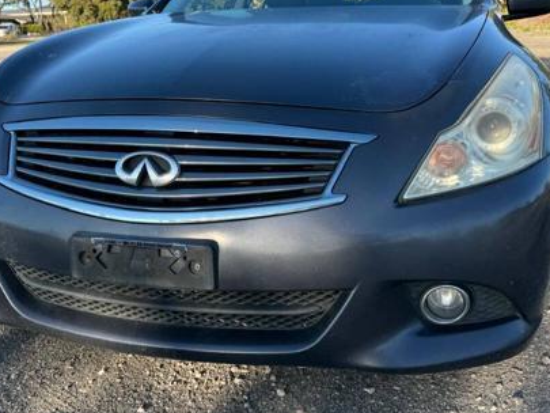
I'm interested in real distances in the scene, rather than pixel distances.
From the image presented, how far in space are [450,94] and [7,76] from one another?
135 centimetres

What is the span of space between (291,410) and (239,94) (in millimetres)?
895

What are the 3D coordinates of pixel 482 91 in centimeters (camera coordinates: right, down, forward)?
(53, -29, 164)

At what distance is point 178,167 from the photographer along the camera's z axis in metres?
1.55

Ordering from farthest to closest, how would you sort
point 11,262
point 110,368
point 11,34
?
point 11,34
point 110,368
point 11,262

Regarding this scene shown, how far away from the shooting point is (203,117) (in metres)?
1.59

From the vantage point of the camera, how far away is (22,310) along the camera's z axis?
177 centimetres

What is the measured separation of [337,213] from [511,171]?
442 mm

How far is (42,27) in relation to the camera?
224 ft

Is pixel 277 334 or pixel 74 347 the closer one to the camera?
pixel 277 334

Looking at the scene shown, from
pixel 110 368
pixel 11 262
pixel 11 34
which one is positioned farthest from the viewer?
pixel 11 34

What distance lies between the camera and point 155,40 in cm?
221

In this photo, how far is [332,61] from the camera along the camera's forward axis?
181 cm

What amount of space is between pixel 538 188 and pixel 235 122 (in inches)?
29.3

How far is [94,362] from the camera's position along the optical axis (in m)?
2.10

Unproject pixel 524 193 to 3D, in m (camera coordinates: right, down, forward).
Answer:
(0.59, -0.03, 1.53)

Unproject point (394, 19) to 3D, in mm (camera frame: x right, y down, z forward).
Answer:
(424, -663, 2283)

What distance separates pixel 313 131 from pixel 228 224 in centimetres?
30

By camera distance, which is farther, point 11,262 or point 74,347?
point 74,347

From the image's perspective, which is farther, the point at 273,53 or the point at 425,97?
the point at 273,53

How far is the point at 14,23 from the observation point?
258 ft

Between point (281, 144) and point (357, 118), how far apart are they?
194mm

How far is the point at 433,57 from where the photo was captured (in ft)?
5.89
